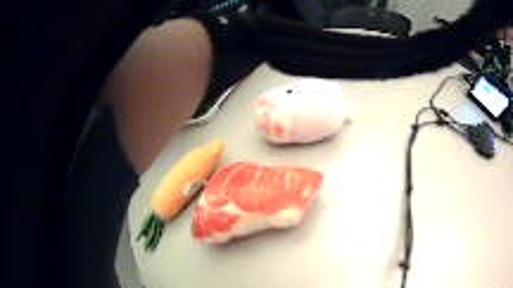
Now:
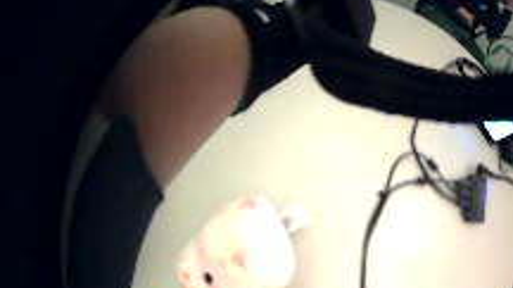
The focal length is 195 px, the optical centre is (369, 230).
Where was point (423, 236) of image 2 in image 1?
[444, 149]
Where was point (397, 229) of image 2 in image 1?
[423, 140]
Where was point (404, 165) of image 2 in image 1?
[426, 113]
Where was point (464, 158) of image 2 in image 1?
[473, 120]
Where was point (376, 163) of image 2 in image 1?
[405, 106]
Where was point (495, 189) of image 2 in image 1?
[501, 142]
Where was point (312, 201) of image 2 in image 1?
[360, 115]
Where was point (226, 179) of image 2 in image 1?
hidden
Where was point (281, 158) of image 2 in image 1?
[341, 96]
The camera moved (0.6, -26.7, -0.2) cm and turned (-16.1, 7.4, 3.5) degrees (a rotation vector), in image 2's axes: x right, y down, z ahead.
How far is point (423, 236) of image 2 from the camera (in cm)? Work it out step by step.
Match in image 1: (444, 149)
Lens distortion: too large to triangulate
Depth ~ 30.3 cm
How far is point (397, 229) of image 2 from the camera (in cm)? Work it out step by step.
Match in image 1: (423, 140)
Lens distortion: too large to triangulate
Depth ~ 29.1 cm
